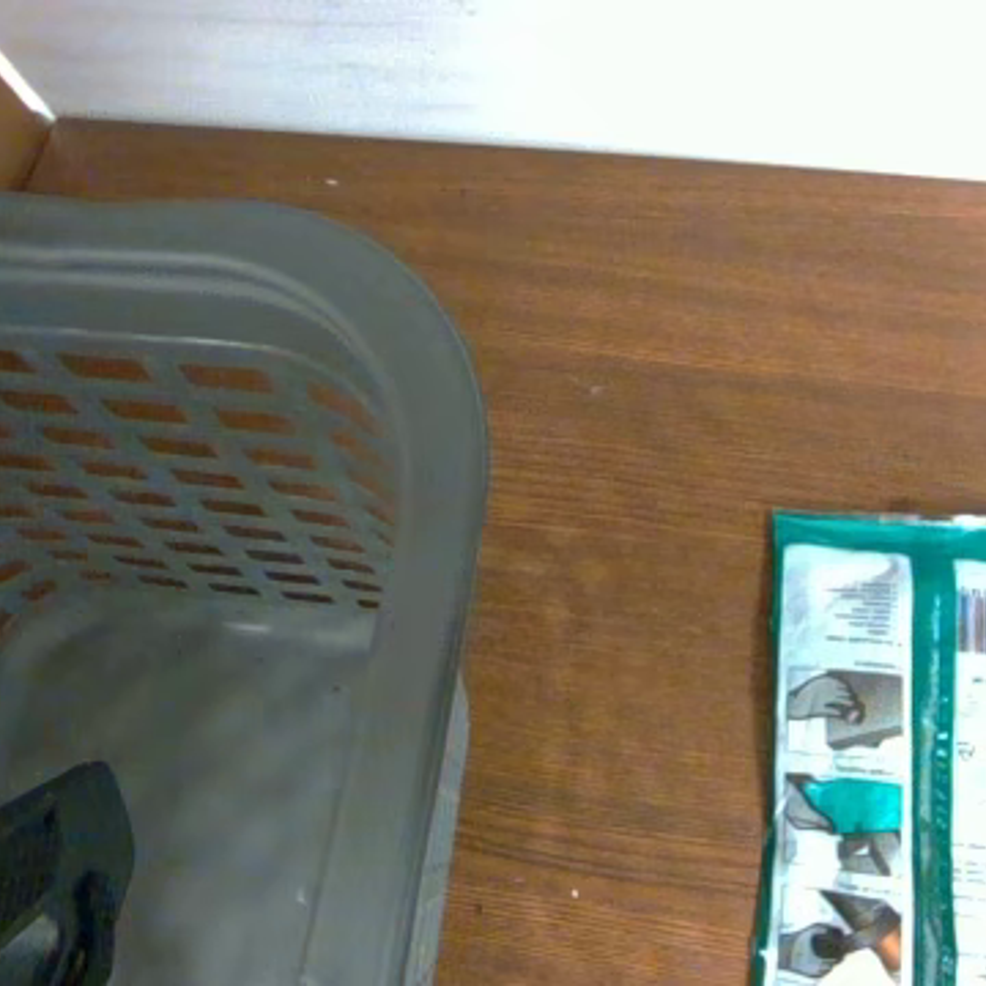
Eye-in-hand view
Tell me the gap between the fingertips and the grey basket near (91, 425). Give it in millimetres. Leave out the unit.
236
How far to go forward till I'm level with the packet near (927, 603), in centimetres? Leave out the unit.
28.7
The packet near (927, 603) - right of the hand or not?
yep
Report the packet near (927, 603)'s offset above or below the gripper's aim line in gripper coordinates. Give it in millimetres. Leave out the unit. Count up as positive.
-161
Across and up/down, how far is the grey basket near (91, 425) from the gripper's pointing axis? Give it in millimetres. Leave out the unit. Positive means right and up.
(-148, -28)
